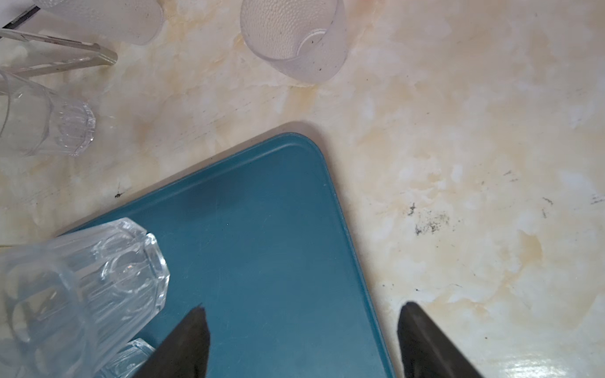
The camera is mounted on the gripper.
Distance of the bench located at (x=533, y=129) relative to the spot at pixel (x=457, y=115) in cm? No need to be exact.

Approximately 5 cm.

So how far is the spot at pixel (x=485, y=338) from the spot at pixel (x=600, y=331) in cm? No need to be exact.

Estimated: 7 cm.

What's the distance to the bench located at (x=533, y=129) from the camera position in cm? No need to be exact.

About 21 cm.

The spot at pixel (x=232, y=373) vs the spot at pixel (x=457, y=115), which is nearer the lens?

Should be the spot at pixel (x=457, y=115).

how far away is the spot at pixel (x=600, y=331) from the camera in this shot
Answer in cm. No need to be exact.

Looks like 20 cm.

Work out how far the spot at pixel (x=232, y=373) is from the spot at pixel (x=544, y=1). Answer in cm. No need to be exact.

Somewhere around 38 cm.

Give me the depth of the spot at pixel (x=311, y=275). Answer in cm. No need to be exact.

26 cm.

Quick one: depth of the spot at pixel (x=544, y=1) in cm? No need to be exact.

Looks like 21 cm.

